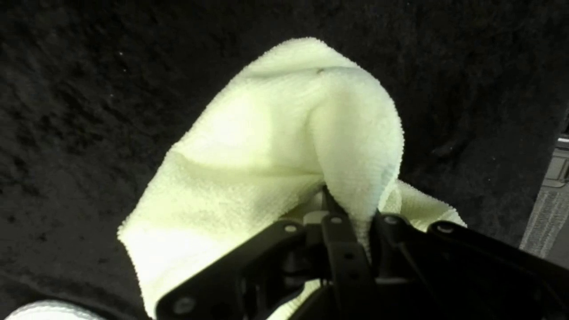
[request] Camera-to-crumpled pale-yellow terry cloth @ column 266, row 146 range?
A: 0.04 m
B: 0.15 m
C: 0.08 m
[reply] B
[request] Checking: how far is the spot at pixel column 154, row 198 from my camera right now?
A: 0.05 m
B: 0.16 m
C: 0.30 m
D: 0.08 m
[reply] B
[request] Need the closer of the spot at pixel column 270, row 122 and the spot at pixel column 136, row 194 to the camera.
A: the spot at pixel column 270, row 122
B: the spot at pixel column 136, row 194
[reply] A
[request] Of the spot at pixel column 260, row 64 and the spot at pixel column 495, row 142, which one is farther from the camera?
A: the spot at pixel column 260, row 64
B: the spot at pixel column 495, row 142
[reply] B
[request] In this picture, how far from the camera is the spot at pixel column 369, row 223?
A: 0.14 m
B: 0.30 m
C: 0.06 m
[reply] A
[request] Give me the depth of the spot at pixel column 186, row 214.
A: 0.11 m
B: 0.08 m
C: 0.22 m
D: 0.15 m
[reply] D
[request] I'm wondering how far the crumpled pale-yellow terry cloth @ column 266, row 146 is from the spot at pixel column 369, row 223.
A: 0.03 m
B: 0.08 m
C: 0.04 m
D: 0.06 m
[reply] D
